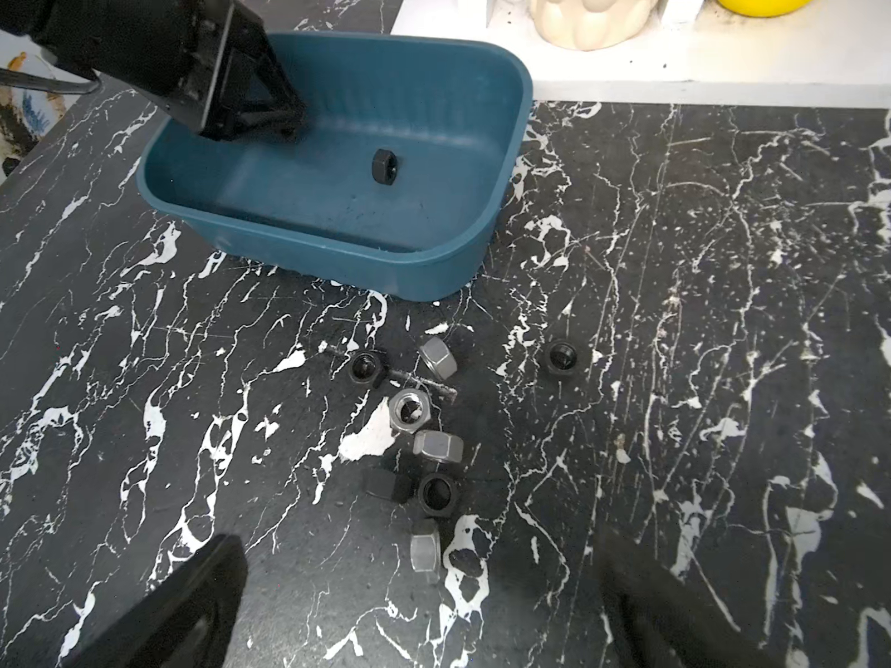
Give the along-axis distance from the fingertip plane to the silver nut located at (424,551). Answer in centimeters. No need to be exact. about 5 cm
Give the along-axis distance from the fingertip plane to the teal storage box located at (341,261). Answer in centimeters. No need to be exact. about 14 cm
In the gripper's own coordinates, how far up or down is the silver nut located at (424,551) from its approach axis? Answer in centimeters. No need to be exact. down: 7 cm
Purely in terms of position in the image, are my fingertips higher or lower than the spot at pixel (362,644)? higher
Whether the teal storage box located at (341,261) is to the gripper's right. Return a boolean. false
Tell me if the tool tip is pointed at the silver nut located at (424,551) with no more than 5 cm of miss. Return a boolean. false
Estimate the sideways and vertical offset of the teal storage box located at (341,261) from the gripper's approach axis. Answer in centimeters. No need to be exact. left: 5 cm; up: 3 cm
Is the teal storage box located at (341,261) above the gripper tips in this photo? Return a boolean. true
